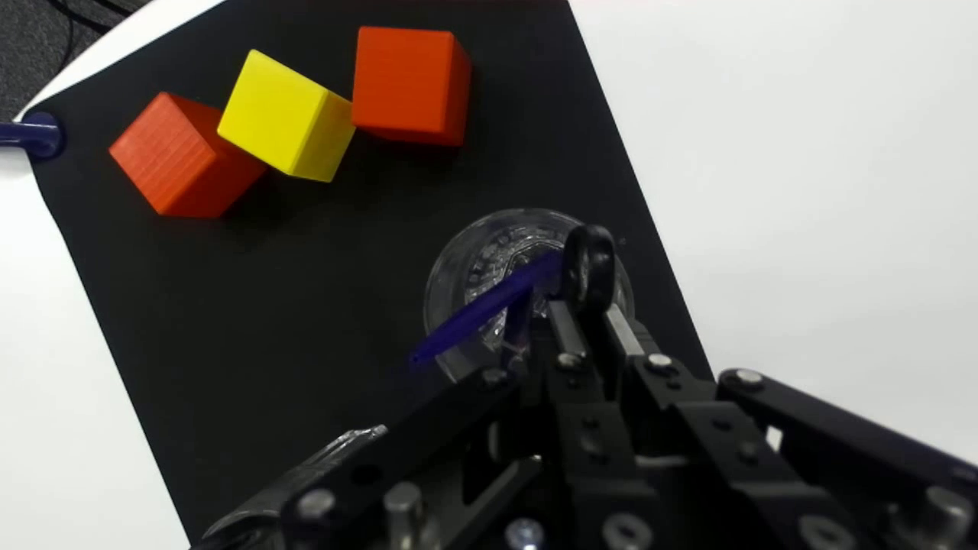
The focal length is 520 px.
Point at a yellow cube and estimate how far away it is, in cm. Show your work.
Position in the image: (286, 123)
Endpoints: (265, 162), (310, 80)
Size in pixels = sqrt((310 - 265)^2 + (162 - 80)^2) = 94 px
Real size ≈ 5.0 cm
Depth = focal length * real size / size in pixels = 520 * 5.0 / 94 = 27.7 cm
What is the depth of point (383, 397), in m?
0.335
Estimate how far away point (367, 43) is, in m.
0.264
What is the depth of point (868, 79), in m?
0.273
